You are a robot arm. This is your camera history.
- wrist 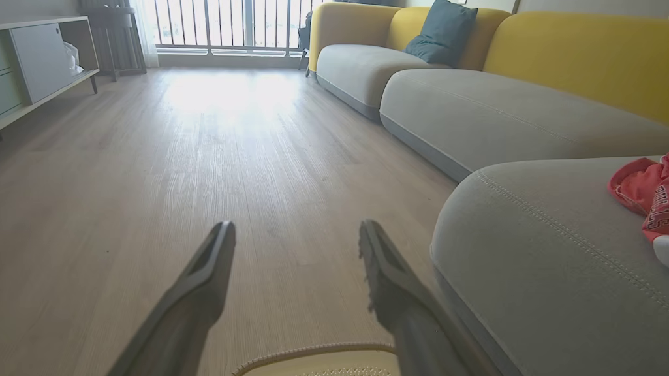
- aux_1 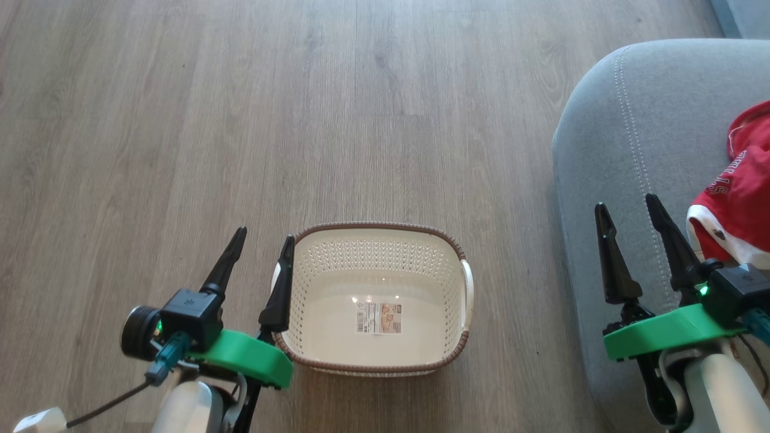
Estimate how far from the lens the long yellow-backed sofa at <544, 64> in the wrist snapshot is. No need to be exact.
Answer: 1.4 m
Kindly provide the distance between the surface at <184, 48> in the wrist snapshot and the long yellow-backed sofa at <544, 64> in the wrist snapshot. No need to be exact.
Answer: 2.9 m
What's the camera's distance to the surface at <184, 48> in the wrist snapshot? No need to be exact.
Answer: 3.0 m
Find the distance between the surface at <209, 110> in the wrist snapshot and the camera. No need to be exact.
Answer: 1.9 m
